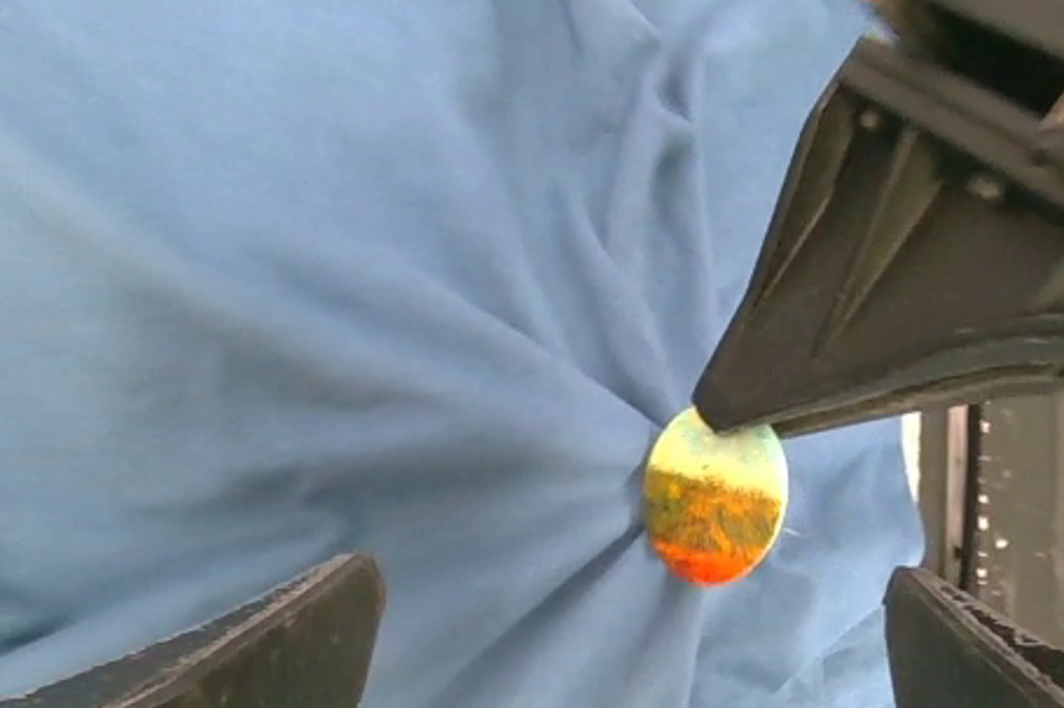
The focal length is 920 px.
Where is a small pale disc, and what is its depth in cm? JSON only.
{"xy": [712, 487], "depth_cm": 21.3}
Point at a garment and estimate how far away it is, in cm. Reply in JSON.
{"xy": [344, 225], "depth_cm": 28.5}
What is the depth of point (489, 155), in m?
0.30
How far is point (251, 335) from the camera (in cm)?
27.2
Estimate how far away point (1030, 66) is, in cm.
15.2
